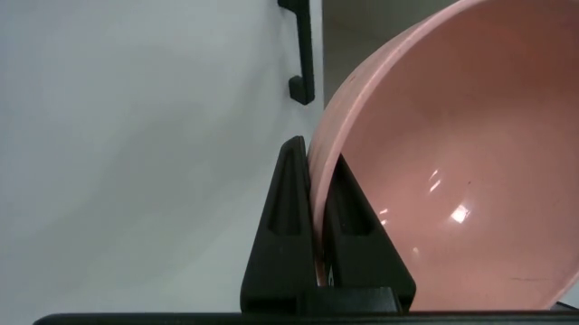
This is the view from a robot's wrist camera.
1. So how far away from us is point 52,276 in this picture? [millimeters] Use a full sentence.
In this image, the depth of point 52,276 is roughly 206 mm.
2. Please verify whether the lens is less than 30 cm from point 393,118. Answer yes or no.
yes
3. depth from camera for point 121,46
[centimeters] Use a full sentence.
The depth of point 121,46 is 16.4 cm.
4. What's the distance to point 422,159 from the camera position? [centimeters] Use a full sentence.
Looking through the camera, point 422,159 is about 14.9 cm away.
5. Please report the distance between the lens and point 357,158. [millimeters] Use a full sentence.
The distance from the camera to point 357,158 is 135 mm.
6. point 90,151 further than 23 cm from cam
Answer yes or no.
no
